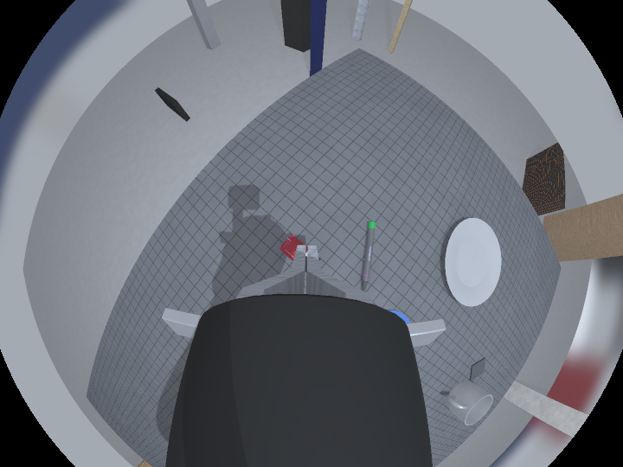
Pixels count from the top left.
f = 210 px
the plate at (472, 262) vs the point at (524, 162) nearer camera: plate at (472, 262)
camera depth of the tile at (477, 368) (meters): 0.312
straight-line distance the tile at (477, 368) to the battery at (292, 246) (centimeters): 53.7
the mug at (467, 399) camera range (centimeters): 25.2
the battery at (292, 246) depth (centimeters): 31.9
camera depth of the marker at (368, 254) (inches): 13.4
